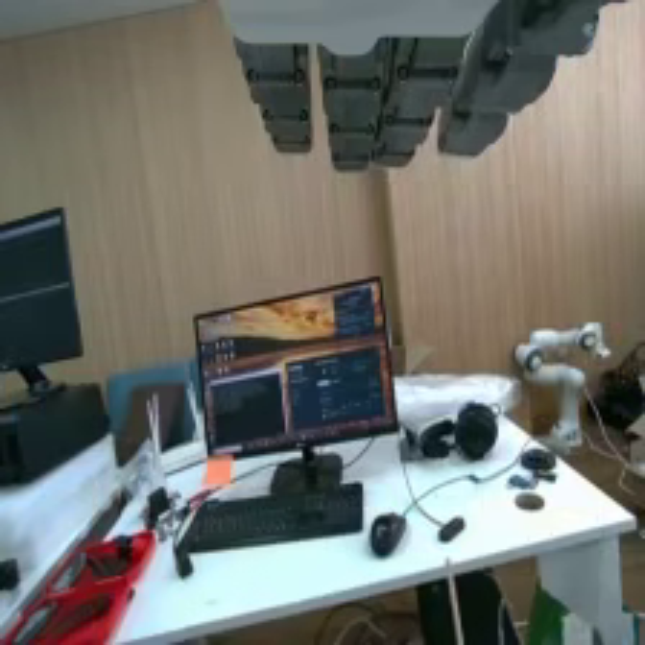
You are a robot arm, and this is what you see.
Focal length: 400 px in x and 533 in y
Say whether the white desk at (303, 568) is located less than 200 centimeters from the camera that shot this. yep
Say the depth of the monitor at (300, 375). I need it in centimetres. roughly 106.5 centimeters
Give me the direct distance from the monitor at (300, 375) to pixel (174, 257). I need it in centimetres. roughly 180.6 centimeters
